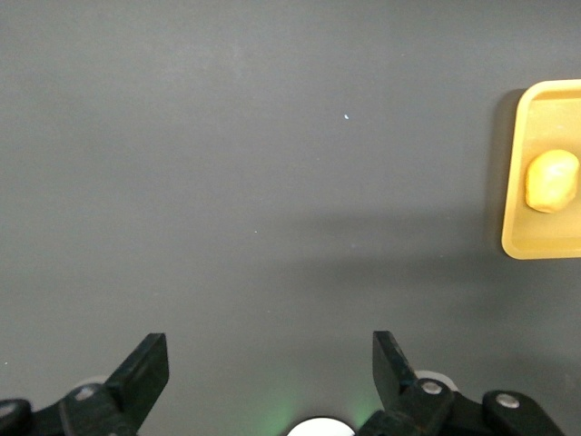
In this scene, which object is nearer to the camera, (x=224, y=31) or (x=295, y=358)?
(x=224, y=31)

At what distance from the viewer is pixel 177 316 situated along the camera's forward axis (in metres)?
0.618

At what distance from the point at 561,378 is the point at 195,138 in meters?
0.776

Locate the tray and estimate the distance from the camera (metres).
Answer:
(522, 246), 0.564 metres

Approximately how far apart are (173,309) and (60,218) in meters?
0.238

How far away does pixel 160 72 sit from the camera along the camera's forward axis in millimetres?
510

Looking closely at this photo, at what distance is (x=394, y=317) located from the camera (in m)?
0.615

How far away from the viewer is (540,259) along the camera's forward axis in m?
0.583

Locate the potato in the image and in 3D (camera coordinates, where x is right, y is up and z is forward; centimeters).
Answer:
[551,180], at (37.4, 6.0, 50.5)

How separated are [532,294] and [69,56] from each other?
2.717 feet

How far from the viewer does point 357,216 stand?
0.567 m

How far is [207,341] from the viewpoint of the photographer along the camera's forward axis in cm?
63.2

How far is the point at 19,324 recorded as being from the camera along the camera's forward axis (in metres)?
0.626

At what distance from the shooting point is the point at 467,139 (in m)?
0.532

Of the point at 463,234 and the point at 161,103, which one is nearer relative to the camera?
the point at 161,103

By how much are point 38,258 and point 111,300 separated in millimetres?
137

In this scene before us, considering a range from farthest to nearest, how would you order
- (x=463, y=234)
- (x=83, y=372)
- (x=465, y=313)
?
1. (x=83, y=372)
2. (x=465, y=313)
3. (x=463, y=234)

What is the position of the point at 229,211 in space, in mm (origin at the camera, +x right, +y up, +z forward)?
(-103, 17, 566)

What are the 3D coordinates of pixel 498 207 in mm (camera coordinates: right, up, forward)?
(330, 23, 561)
